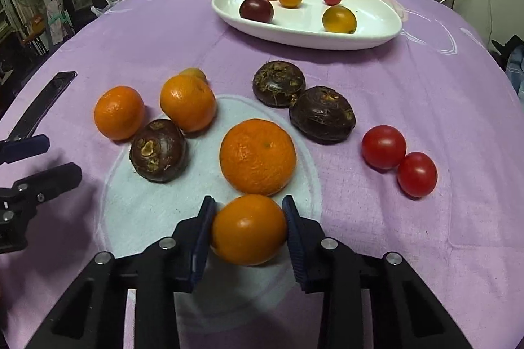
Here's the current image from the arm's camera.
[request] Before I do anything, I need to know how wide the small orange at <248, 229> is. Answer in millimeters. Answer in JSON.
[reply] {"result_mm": 35}
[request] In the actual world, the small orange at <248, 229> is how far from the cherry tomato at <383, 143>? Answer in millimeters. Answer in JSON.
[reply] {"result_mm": 97}
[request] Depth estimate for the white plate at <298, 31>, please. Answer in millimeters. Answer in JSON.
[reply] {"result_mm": 173}
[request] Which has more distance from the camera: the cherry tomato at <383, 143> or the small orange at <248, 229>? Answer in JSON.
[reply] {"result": "cherry tomato"}
